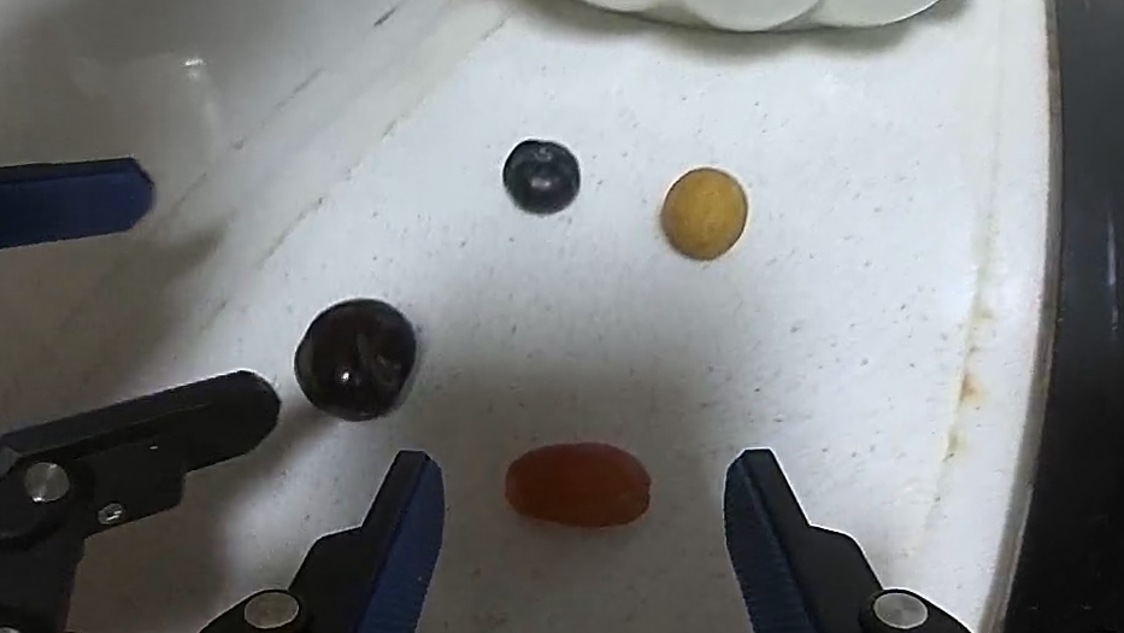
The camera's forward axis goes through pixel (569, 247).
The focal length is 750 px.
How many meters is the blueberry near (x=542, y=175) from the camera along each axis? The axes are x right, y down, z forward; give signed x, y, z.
(-0.011, -0.025, 0.203)

